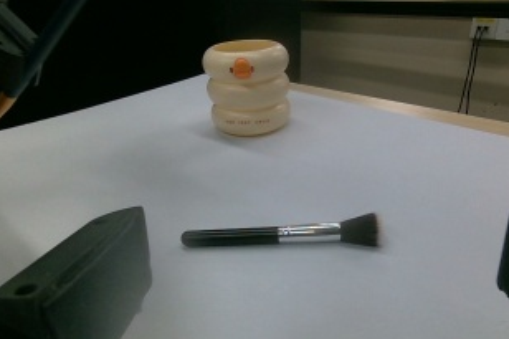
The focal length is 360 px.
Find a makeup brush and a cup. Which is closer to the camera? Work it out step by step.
Makeup brush: at (356, 232), depth ~ 26.0 cm
Cup: at (245, 63), depth ~ 39.0 cm
Comparison: 26.0 < 39.0
Closer to the camera: makeup brush
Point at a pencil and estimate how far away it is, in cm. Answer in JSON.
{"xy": [58, 19], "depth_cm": 17.5}
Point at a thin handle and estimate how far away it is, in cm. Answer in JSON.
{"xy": [263, 235], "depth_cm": 26.6}
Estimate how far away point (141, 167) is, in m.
0.387
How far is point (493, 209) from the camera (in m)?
0.291
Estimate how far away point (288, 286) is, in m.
0.234
